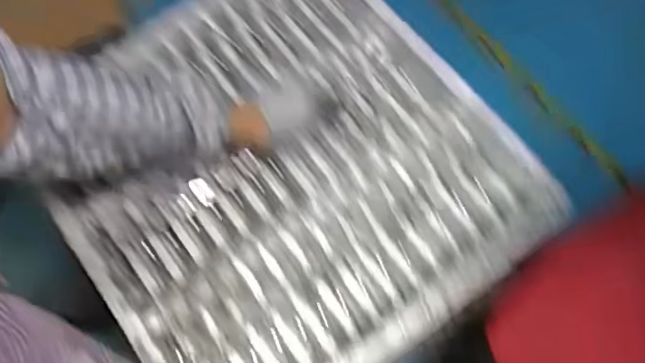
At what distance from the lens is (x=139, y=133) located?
19.43 inches

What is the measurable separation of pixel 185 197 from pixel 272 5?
12.40 inches

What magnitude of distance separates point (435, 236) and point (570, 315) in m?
0.184

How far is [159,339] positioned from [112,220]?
16.9 cm

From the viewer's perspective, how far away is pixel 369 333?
2.331 feet

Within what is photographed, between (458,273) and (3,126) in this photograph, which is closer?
(3,126)

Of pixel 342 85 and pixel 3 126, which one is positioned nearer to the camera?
pixel 3 126

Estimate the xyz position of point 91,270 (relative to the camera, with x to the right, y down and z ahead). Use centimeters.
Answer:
(-28.6, 11.0, 70.1)

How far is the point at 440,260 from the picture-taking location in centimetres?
74.5

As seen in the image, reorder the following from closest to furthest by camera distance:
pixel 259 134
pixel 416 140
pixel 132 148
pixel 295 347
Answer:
1. pixel 132 148
2. pixel 259 134
3. pixel 295 347
4. pixel 416 140

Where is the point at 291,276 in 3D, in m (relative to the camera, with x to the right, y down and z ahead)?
(-0.040, 0.118, 0.730)

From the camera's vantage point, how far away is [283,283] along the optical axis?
730 millimetres

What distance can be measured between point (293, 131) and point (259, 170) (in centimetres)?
7.5

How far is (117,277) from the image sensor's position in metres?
0.709

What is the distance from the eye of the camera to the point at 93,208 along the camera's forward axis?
0.738m

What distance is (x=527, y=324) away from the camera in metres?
0.679

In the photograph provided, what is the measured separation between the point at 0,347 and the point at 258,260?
1.057 ft

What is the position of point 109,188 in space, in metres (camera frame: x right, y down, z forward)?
(-0.279, 0.009, 0.741)

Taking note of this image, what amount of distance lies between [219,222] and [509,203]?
15.46 inches

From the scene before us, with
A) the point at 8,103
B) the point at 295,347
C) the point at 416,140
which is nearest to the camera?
the point at 8,103

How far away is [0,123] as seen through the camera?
1.290ft

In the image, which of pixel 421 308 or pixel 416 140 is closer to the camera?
pixel 421 308

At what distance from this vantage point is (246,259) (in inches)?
29.08
